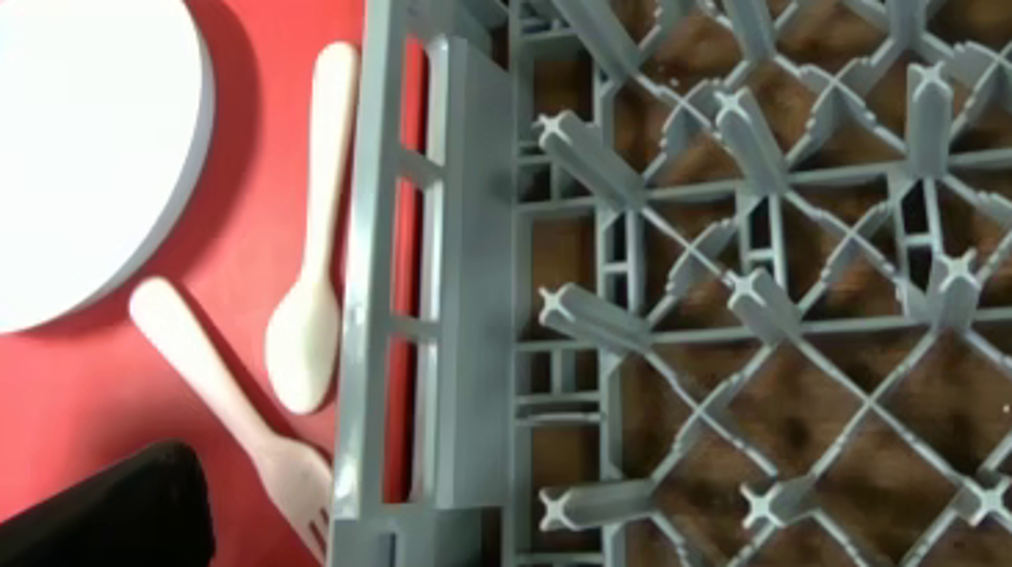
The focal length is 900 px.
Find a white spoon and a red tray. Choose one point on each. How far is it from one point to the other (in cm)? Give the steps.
White spoon: at (308, 313), depth ≈ 36.0 cm
Red tray: at (56, 396), depth ≈ 39.4 cm
Gap across the image ≈ 13.2 cm
Depth gap = 39.4 − 36.0 = 3.4 cm
Straight-line distance = √(gap across the image² + depth gap²) = √(13.2² + 3.4²) = 13.6 cm
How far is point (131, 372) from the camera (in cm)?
38.7
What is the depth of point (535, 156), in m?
0.347
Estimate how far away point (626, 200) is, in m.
0.320
